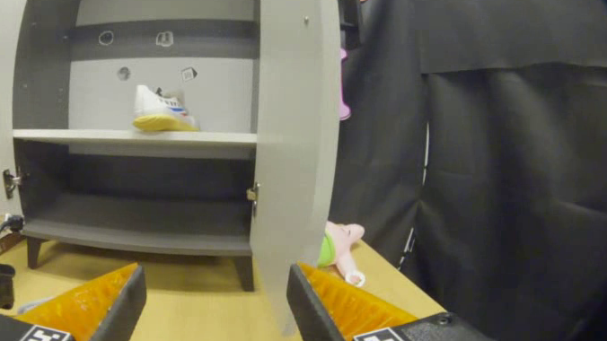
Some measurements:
* **farther from lens, the spot at (233,314) or the spot at (211,37):** The spot at (211,37)
* **range to the spot at (68,270):** 40.5 cm
* **distance camera to the spot at (426,277):** 113.0 cm
* **the spot at (442,152) depth estimate:** 109.5 cm
* **distance camera to the spot at (224,322):** 41.0 cm
